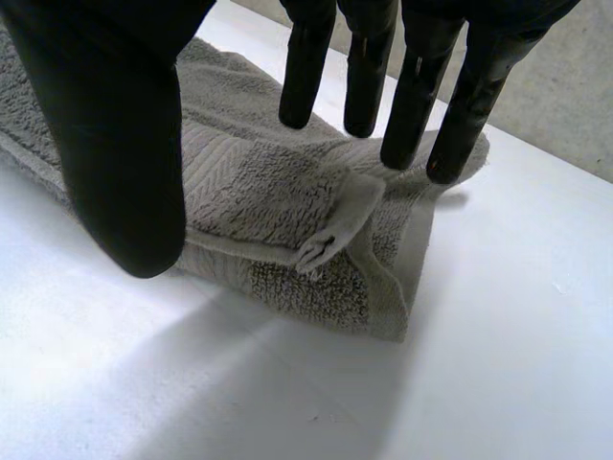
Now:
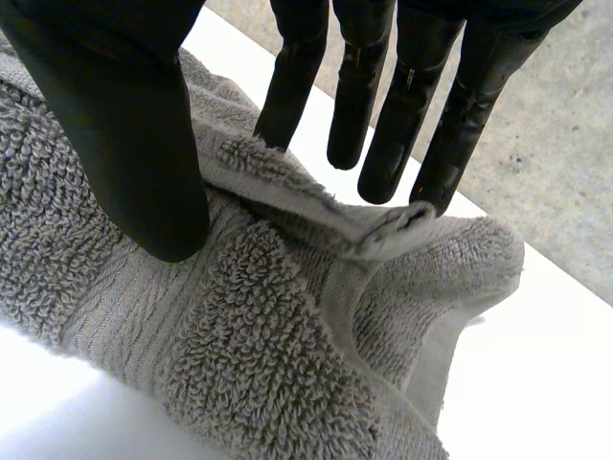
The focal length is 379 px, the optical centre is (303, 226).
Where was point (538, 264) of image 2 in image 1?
[522, 150]
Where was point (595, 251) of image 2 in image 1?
[571, 129]
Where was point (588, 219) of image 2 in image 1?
[562, 102]
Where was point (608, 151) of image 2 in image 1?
[572, 36]
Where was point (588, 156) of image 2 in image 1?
[555, 44]
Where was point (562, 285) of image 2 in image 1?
[544, 163]
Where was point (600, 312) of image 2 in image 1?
[577, 179]
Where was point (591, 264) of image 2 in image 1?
[570, 141]
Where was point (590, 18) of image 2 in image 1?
out of view
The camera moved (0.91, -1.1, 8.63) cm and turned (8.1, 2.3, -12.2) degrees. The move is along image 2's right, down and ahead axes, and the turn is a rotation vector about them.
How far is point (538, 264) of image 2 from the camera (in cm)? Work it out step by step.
Match in image 1: (522, 150)
Lens distortion: small
Without the rotation = (522, 150) rotated by (-8.1, -2.3, 12.2) degrees = (505, 250)
Disparity in x = 505 - 538 = -33 px
Pixels from centre = 505 - 303 = 202 px
Depth = (focal length * move right - pixels from centre * move ahead) / disparity = (379 * 0.91 - 202 * 8.63) / (-33) = (344.89 - 1743.26) / (-33) = -1398.37 / (-33) = 42.4 cm
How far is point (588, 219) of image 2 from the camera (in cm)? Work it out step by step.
Match in image 1: (562, 102)
Lens distortion: small
Without the rotation = (562, 102) rotated by (-8.1, -2.3, 12.2) degrees = (548, 213)
Disparity in x = 548 - 588 = -40 px
Pixels from centre = 548 - 303 = 245 px
Depth = (focal length * move right - pixels from centre * move ahead) / disparity = (379 * 0.91 - 245 * 8.63) / (-40) = (344.89 - 2114.35) / (-40) = -1769.46 / (-40) = 44.2 cm
